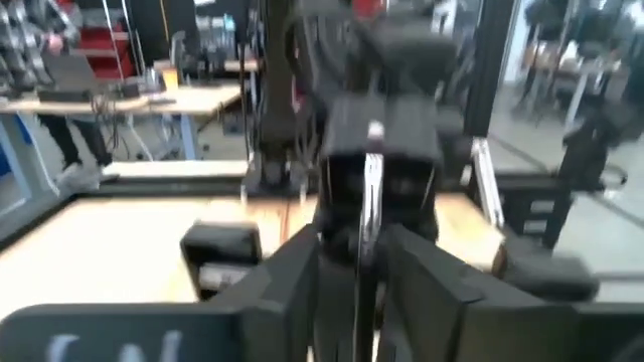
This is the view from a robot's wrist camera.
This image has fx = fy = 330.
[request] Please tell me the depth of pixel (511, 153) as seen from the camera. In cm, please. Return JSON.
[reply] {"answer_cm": 307.6}
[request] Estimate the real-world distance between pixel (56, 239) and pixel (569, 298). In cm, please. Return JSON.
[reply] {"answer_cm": 60.4}
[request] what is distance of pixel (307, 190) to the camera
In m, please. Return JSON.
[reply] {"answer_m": 0.602}
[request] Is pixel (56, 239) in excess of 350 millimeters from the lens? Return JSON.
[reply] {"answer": true}
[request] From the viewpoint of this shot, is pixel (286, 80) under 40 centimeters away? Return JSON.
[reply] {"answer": false}
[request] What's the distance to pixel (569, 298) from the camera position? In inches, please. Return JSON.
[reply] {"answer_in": 5.0}
